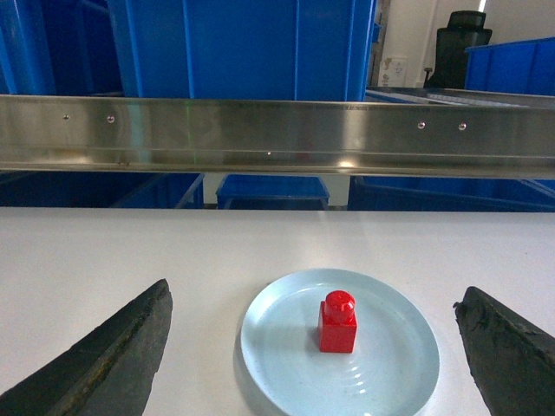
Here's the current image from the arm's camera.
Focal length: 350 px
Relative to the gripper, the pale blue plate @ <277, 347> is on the left.
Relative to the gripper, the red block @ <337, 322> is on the right.
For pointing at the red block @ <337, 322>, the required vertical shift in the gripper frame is down.
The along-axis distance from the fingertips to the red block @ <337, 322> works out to 14 centimetres.
